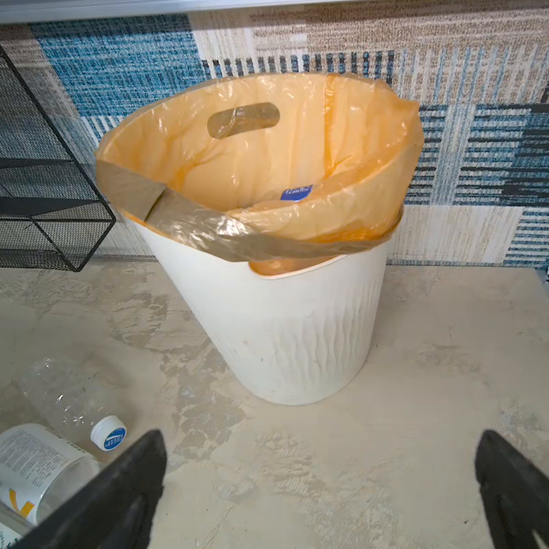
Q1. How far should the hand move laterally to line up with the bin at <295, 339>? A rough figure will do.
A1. 3 cm left

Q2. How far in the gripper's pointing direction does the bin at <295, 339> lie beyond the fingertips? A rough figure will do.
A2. 18 cm

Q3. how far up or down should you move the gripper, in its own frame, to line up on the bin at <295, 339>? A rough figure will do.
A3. 10 cm down

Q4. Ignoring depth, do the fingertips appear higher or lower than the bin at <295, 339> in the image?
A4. lower

